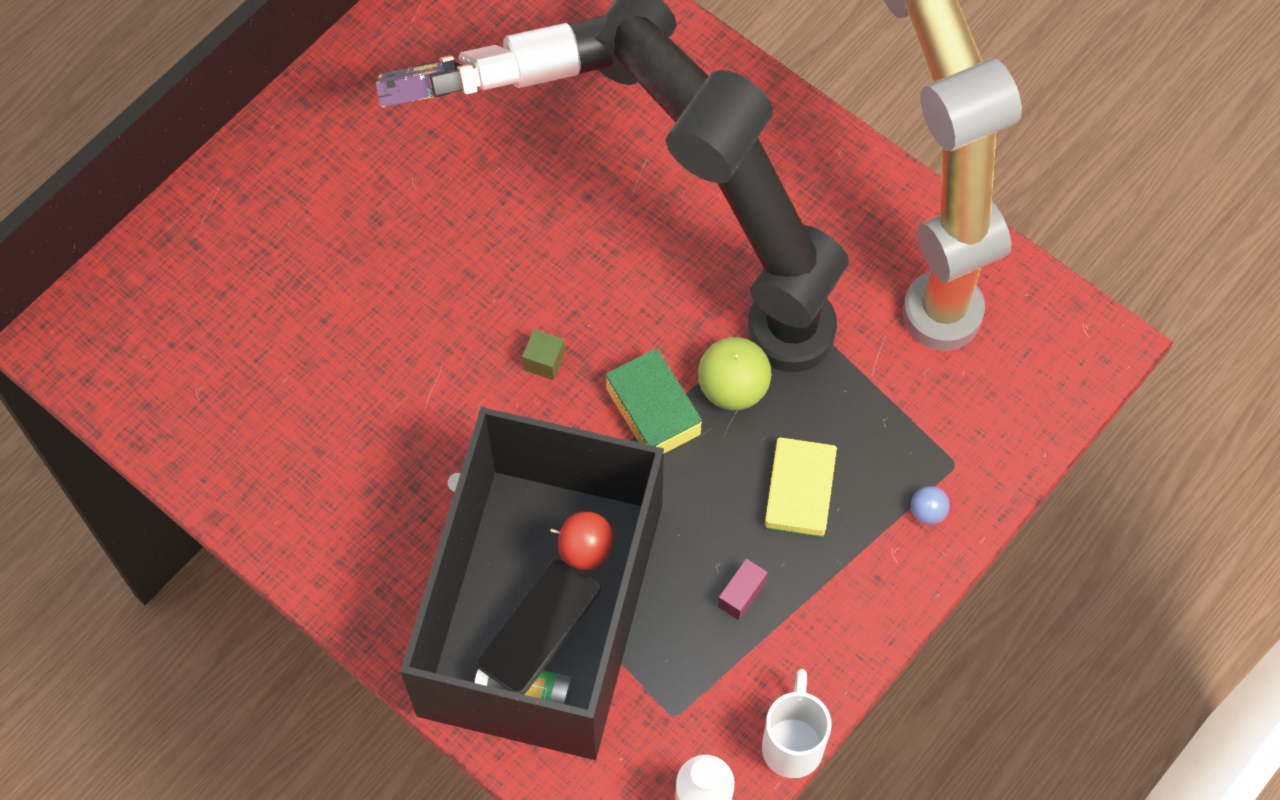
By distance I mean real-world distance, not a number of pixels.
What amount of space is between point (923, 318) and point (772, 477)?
26.3cm

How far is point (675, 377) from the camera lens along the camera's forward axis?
240.1 cm

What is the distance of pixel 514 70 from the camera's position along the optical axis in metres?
2.41

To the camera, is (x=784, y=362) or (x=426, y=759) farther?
(x=426, y=759)

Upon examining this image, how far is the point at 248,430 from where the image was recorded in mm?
2419

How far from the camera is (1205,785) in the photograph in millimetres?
2028

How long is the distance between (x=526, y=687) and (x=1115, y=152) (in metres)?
1.84

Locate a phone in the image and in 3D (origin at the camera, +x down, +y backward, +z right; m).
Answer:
[539,626], at (0.241, -2.254, -0.107)

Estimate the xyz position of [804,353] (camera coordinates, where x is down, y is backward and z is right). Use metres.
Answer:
(-0.053, -2.419, 0.188)

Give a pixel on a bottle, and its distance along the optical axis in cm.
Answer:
[704,780], 211.6 cm

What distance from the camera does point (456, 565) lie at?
2.28m

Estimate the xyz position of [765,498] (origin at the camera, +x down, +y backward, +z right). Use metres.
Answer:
(0.111, -2.385, 0.141)

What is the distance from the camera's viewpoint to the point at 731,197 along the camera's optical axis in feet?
7.22

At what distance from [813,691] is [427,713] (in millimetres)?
417

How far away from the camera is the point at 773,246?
225.4 centimetres

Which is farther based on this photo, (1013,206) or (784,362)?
(1013,206)

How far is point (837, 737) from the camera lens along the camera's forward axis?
7.461ft

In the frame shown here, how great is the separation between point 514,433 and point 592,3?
2.165 feet

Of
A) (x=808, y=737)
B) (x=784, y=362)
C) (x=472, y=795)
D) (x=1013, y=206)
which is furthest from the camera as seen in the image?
(x=1013, y=206)
